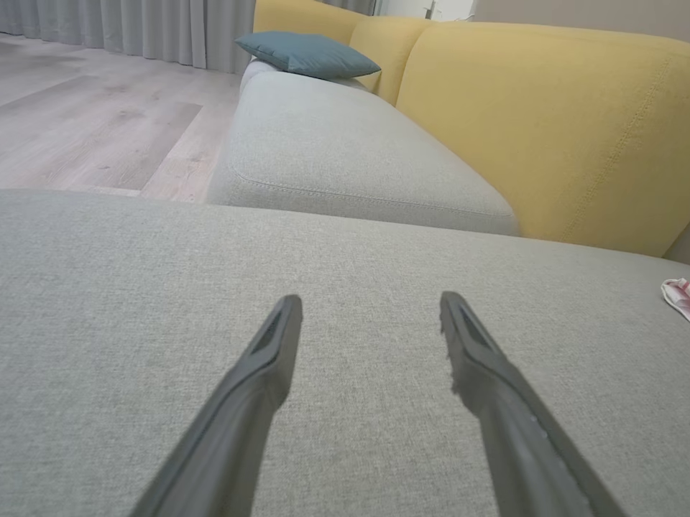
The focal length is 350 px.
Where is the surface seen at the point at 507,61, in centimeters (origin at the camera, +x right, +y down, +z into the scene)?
(38.6, -47.0, 81.9)

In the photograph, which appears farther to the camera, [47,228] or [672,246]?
[672,246]

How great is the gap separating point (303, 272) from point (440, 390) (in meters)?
0.134

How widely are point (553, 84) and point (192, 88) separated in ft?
7.895

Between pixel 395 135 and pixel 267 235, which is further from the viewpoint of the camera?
pixel 395 135

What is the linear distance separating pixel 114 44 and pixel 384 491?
3946 mm

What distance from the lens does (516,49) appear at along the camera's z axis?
80.8cm

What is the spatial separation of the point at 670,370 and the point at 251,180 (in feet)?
1.741

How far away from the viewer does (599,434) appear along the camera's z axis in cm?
19.1

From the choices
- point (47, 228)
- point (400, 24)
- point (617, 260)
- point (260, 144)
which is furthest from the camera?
point (400, 24)

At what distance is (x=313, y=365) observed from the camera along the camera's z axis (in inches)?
7.86

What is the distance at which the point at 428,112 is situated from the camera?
119.2cm

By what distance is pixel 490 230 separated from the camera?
2.094 ft

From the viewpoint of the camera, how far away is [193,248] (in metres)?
0.283

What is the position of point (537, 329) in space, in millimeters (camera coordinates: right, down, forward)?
(151, 56, 262)

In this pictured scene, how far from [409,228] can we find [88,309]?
30.4 cm

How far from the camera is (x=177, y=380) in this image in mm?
179

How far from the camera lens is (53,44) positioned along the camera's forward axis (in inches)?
110.64

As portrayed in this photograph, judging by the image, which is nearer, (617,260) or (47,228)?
(47,228)

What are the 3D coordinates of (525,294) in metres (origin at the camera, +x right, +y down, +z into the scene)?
(0.163, 0.032, 0.306)

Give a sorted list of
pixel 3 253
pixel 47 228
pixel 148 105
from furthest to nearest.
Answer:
pixel 148 105 > pixel 47 228 > pixel 3 253

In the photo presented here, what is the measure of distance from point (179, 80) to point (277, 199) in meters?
2.576

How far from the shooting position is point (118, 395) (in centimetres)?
16.7
